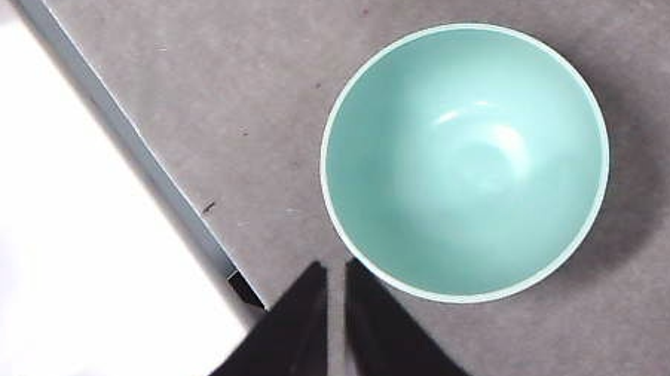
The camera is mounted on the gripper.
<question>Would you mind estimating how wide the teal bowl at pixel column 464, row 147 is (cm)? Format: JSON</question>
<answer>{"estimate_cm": 11.5}</answer>
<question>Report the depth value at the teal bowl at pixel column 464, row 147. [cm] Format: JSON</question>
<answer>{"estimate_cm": 32.9}</answer>
